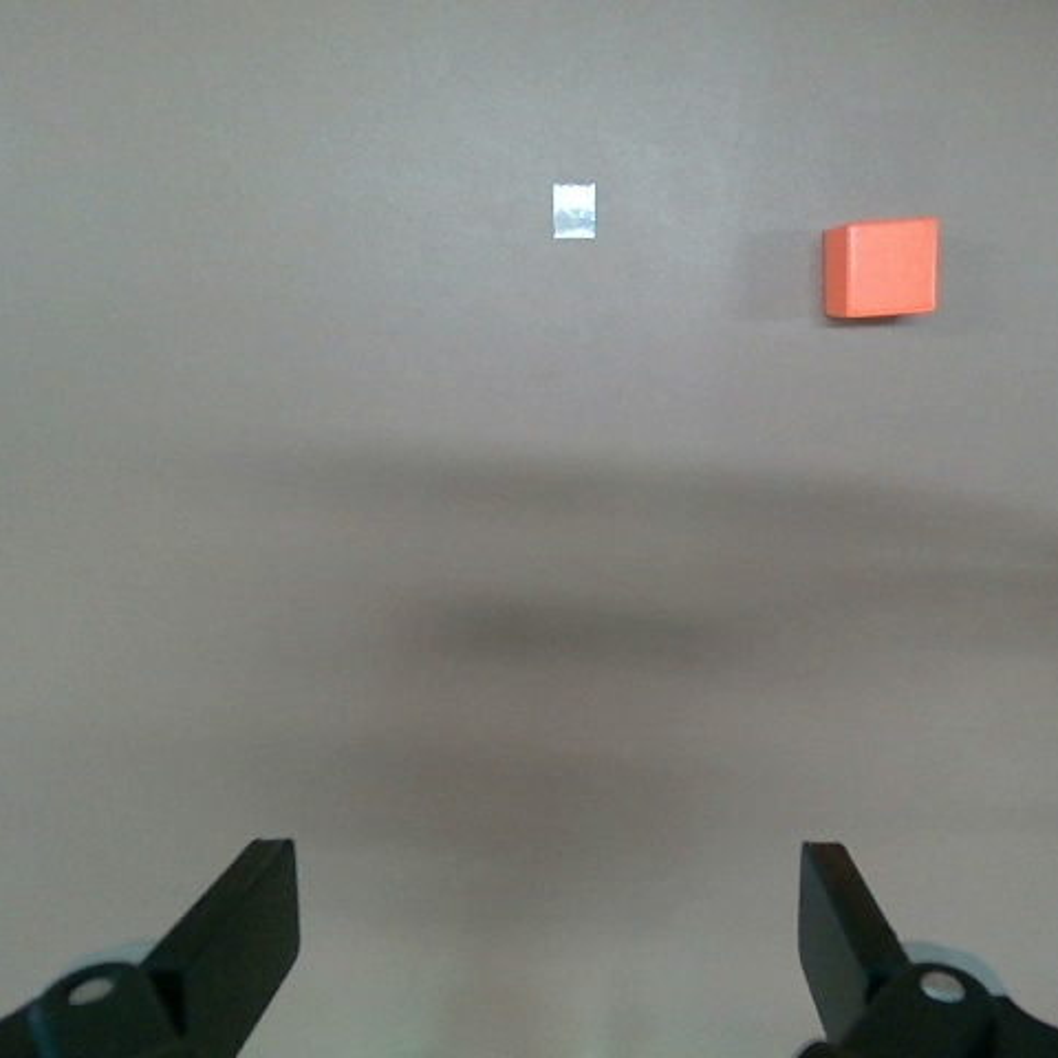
Query: If this image were projected onto a see-through screen, is the orange-red cube at (878, 263) on the right or left for viewers behind the screen?
A) right B) left
Result: B)
Query: If the camera wanted to lean toward the orange-red cube at (878, 263), which way would it lean, right or left?
A) right B) left
Result: A)
